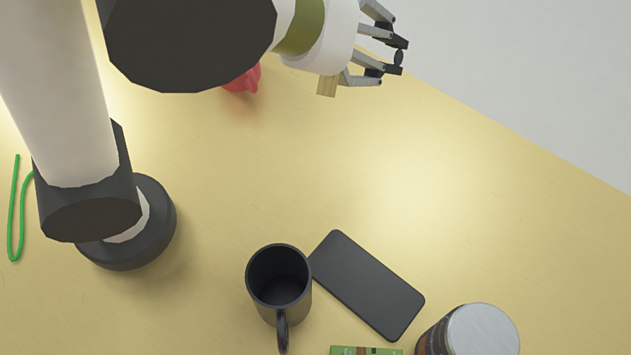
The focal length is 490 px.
- From this vantage point, how far off is the mug near (280, 287)?
- Estimated at 58.7 cm.
- Could you estimate how far the phone near (365, 285) is from the camera?
- About 58.4 cm from the camera.
- Please report the distance between the lens and point (460, 320).
- 42.9 cm or so.
- Looking at this photo, what's the depth of point (89, 17)?
- About 78.4 cm.
- Point (269, 326) is less than 100 cm from camera, true?
- yep
- Please tell me the depth of point (539, 284) as seen from the camera.
- 59.5 cm, roughly.
